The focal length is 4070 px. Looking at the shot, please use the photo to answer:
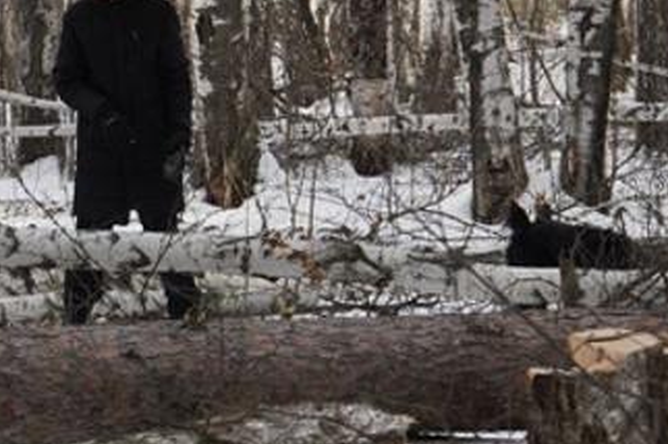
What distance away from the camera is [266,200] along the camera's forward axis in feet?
79.6

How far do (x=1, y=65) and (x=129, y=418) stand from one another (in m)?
29.4

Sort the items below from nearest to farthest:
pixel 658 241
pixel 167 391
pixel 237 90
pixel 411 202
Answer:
pixel 167 391 → pixel 658 241 → pixel 411 202 → pixel 237 90

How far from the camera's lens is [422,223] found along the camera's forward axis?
17.1 metres

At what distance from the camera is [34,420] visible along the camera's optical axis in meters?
10.3

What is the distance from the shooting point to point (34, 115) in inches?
1238

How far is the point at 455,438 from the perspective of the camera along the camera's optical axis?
10.8 meters

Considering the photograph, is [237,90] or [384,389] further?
[237,90]

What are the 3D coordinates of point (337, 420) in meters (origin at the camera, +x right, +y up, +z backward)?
(0.01, -0.49, -10.19)

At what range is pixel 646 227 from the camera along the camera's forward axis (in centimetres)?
1755

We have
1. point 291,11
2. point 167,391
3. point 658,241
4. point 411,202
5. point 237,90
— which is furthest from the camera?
point 291,11

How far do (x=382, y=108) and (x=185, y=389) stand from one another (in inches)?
767

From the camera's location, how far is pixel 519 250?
15309 millimetres

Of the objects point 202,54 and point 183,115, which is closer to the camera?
point 183,115

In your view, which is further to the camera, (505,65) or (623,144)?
(623,144)

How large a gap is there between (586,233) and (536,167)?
11.9m

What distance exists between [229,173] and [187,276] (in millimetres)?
9720

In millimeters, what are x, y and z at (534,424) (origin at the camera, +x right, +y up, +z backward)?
(495, -501, -10141)

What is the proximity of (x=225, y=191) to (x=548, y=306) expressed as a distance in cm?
1173

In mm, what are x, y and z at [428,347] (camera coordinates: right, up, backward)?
(248, -331, -10775)

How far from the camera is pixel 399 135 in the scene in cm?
2809

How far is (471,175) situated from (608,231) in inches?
360

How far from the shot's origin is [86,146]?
681 inches
